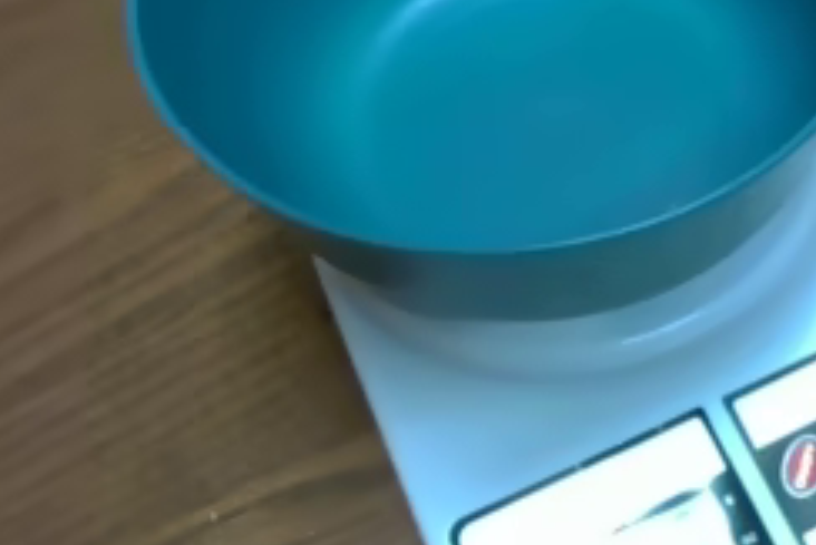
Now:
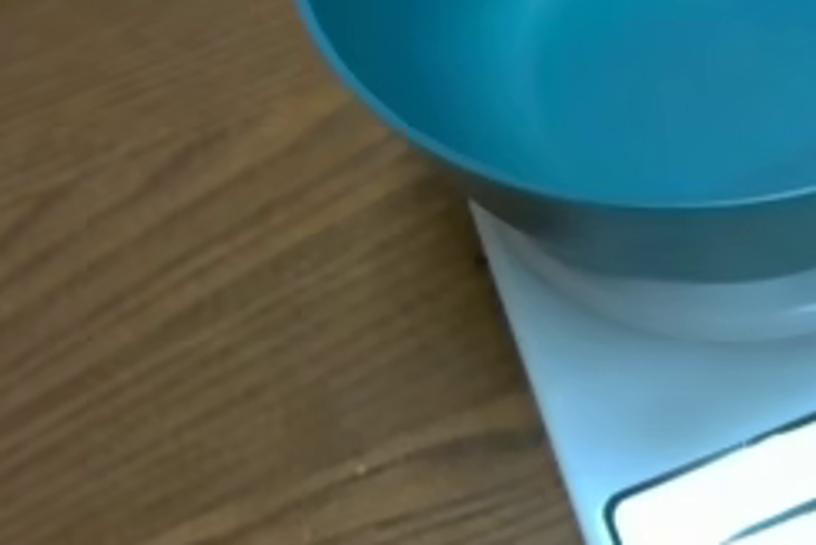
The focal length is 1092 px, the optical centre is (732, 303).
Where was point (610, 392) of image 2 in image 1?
[453, 428]
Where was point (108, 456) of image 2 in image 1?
out of view
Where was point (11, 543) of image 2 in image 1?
out of view
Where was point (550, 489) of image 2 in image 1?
[398, 522]
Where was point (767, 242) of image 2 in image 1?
[583, 280]
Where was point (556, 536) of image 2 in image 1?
out of view
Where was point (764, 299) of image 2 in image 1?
[589, 334]
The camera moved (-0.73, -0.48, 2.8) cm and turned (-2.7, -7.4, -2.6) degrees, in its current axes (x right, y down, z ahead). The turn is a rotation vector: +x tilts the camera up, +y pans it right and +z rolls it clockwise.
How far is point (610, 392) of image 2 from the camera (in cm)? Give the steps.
Same point in image 1: (453, 428)
Lens distortion: small
Without the rotation = (453, 428) rotated by (2.7, 7.4, 2.6) degrees = (596, 364)
Parallax in y = 364 − 392 = -28 px
Pixels from centre = 364 − 303 = 61 px
Depth = (focal length × move down − pixels from centre × move ahead) ÷ parallax = (1092 × (-0.48) − 61 × 2.8) ÷ (-28) = (-524.16 − 170.8) ÷ (-28) = -694.96 ÷ (-28) = 24.8 cm
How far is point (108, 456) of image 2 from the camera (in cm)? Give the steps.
Same point in image 1: out of view, so can't triangulate
Depth ≈ 27.3 cm
